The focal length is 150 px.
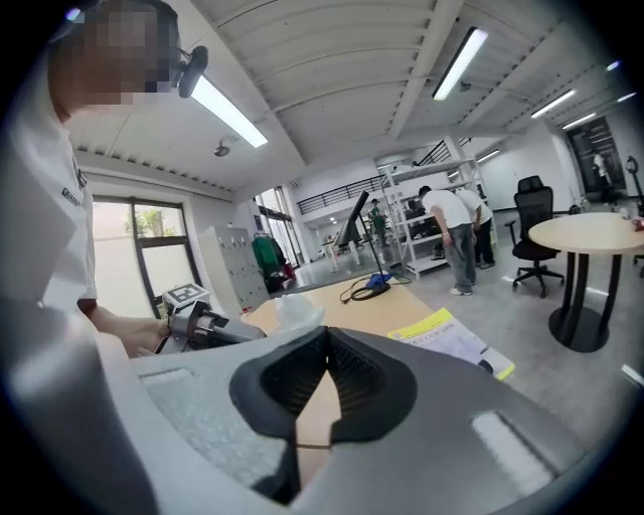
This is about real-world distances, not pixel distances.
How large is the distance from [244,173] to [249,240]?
4.140ft

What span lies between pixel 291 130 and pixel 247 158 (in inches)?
33.26

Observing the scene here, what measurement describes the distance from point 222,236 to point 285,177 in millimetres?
1625

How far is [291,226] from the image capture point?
4.762m

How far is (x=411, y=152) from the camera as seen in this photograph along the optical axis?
491.0cm

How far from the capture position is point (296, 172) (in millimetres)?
2758

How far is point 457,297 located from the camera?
1428 millimetres

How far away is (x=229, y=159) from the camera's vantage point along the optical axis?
1.924 m

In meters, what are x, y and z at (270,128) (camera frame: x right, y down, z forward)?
(-0.733, -1.617, 1.619)

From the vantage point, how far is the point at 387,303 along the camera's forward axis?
1.966ft

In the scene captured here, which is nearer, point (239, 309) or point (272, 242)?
point (239, 309)

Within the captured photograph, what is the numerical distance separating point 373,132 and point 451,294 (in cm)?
288.7

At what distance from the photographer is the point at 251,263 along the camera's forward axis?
8.413 ft

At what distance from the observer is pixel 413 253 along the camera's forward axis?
219.7 cm

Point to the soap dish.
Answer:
[297,311]

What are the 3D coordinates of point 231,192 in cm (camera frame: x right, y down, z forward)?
(-204.4, -129.1, 290.3)

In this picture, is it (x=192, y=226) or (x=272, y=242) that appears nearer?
(x=192, y=226)

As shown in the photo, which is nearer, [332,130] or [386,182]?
[332,130]
